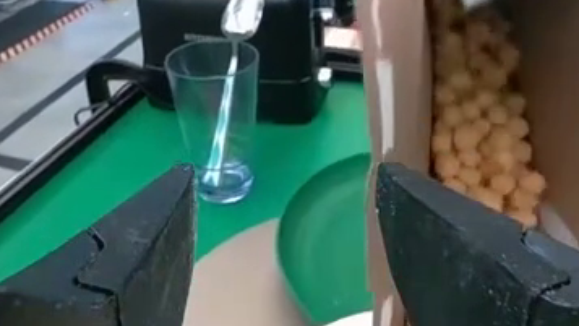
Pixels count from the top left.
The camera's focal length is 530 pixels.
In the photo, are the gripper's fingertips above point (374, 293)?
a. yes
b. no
a. yes

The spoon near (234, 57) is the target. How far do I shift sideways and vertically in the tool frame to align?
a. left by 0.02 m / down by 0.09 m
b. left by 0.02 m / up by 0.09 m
a. left by 0.02 m / down by 0.09 m

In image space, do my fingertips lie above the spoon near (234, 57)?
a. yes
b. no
b. no

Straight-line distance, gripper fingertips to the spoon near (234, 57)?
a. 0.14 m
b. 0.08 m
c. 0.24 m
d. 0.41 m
d. 0.41 m

